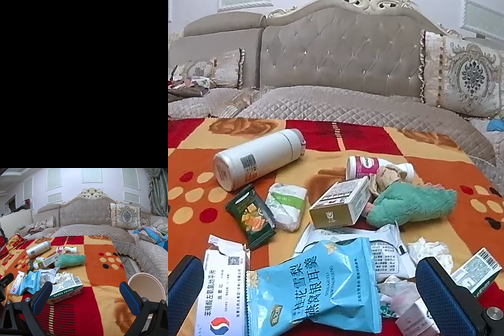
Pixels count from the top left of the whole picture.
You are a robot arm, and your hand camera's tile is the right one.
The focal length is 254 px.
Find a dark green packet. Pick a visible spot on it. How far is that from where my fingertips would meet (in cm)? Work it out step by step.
Where the fingertips would meet: pixel (309, 256), depth ≈ 13.1 cm
Dark green packet: pixel (249, 216), depth ≈ 30.7 cm
Ahead = object depth − fingertip depth = 30.7 − 13.1 = 17.6 cm
Right of the fingertips ≈ -7.4 cm
Down from the fingertips ≈ -0.2 cm
Distance = √(ahead² + right² + down²) = √(17.6² + (-7.4)² + (-0.2)²) = 19.1 cm
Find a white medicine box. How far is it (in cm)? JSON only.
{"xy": [220, 299], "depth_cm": 20.8}
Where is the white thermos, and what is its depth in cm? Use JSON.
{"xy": [257, 159], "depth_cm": 38.6}
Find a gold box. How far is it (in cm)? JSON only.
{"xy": [339, 203], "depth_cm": 28.1}
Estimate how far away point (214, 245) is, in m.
0.256
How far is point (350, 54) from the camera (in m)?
1.456
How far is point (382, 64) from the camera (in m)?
1.446
